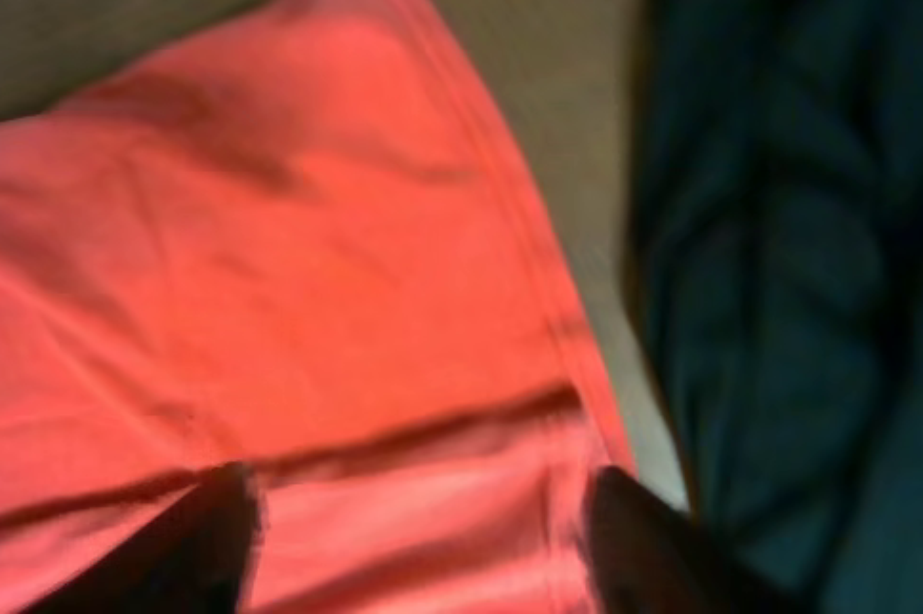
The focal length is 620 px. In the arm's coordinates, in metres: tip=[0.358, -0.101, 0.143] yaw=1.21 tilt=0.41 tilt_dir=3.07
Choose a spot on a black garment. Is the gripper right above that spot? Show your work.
Black garment: at (834, 197)
Where the gripper would land: (469, 345)
Gap right in the image ≈ 0.123 m
Gap up in the image ≈ 0.056 m
Image right, in the arm's axes = (cos(yaw), sin(yaw)) = (cos(1.21), sin(1.21)) = (0.353, 0.936)
Image up, in the arm's axes = (-sin(yaw), cos(yaw)) = (-0.936, 0.353)
Move = gap right × image right + gap up × image up = 0.123 × (0.353, 0.936) + 0.056 × (-0.936, 0.353) = (-0.009, 0.135) m
Target = tip + move = (0.358, -0.101) + (-0.009, 0.135) = (0.349, 0.034) m
Length of the move = √((-0.009)² + 0.135²) = 0.135 m
Lined up (within 0.02 m)? 0.135 ≥ 0.02, so no
